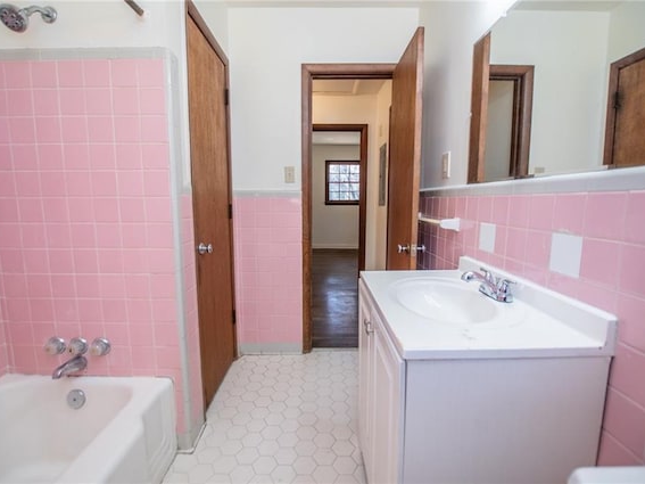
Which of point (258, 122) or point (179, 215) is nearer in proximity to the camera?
point (179, 215)

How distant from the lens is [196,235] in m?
1.54

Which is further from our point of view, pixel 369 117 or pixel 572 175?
pixel 369 117

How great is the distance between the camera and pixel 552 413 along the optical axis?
28.7 inches

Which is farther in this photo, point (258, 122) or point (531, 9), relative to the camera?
point (258, 122)

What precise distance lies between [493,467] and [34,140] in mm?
1905

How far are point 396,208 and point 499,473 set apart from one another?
151cm

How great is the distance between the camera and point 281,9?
6.91 ft

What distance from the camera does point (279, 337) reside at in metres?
2.36

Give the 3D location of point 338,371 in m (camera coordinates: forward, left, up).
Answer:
(2.13, -0.10, -0.87)

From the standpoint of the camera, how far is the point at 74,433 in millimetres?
1309

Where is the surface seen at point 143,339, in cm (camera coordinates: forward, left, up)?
(138, 79, -43)

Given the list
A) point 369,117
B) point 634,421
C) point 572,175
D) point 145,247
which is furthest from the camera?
point 369,117

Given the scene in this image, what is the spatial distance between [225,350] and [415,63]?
2041 mm

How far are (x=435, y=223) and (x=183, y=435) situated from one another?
1.60 m

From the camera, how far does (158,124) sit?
127 centimetres

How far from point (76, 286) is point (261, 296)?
3.84 feet

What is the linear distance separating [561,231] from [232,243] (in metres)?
1.88

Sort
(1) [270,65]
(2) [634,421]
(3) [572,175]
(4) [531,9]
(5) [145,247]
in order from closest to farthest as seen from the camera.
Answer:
(2) [634,421] → (3) [572,175] → (4) [531,9] → (5) [145,247] → (1) [270,65]

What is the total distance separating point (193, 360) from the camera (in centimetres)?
152

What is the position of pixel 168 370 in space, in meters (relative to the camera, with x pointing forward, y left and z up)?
(1.40, 0.69, -0.58)

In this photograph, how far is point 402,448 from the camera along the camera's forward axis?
726 mm

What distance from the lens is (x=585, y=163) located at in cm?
83
